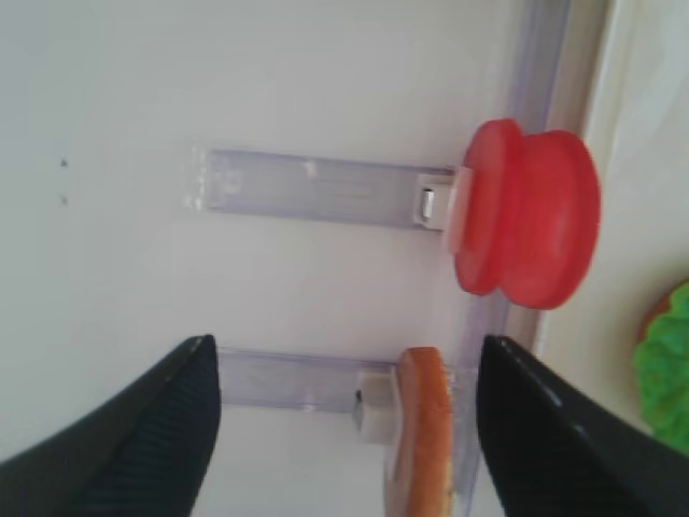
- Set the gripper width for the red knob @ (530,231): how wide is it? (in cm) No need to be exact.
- 5cm
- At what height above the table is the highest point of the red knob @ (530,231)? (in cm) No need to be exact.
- 9cm
